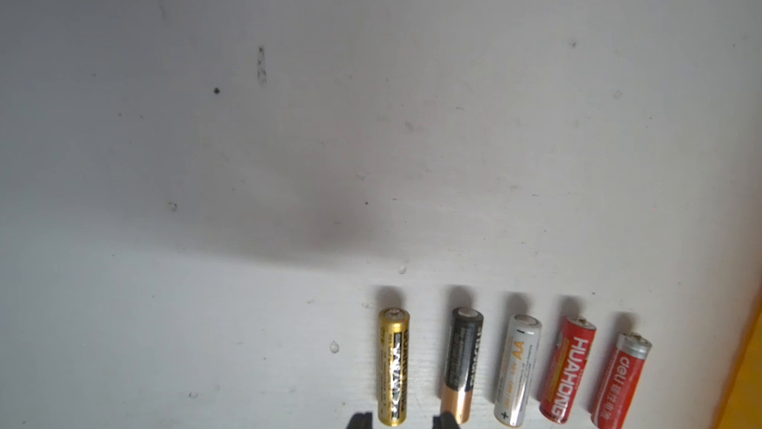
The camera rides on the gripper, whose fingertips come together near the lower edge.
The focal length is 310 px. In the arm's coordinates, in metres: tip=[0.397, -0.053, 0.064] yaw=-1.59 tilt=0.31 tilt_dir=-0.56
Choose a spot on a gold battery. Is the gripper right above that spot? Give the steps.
Gold battery: at (391, 318)
Spot straight below the gripper: (391, 357)
Offset right in the picture ≈ 0.001 m
Offset up in the picture ≈ 0.015 m
Picture right, in the arm's axes = (cos(yaw), sin(yaw)) = (cos(-1.59), sin(-1.59)) = (-0.019, -1.000)
Picture up, in the arm's axes = (-sin(yaw), cos(yaw)) = (1.000, -0.019)
Move = offset right × picture right + offset up × picture up = 0.001 × (-0.019, -1.000) + 0.015 × (1.000, -0.019) = (0.015, -0.001) m
Goal = tip + move = (0.397, -0.053) + (0.015, -0.001) = (0.412, -0.054) m
Distance to move = √(0.015² + (-0.001)²) = 0.015 m
Lined up (within 0.02 m)? 0.015 < 0.02, so yes
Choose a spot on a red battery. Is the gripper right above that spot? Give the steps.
Red battery: at (578, 331)
Spot straight below the gripper: (391, 357)
Offset right in the picture ≈ 0.086 m
Offset up in the picture ≈ 0.005 m
Picture right, in the arm's axes = (cos(yaw), sin(yaw)) = (cos(-1.59), sin(-1.59)) = (-0.019, -1.000)
Picture up, in the arm's axes = (-sin(yaw), cos(yaw)) = (1.000, -0.019)
Move = offset right × picture right + offset up × picture up = 0.086 × (-0.019, -1.000) + 0.005 × (1.000, -0.019) = (0.003, -0.086) m
Goal = tip + move = (0.397, -0.053) + (0.003, -0.086) = (0.400, -0.139) m
Distance to move = √(0.003² + (-0.086)²) = 0.086 m
Lined up (within 0.02 m)? 0.086 ≥ 0.02, so no
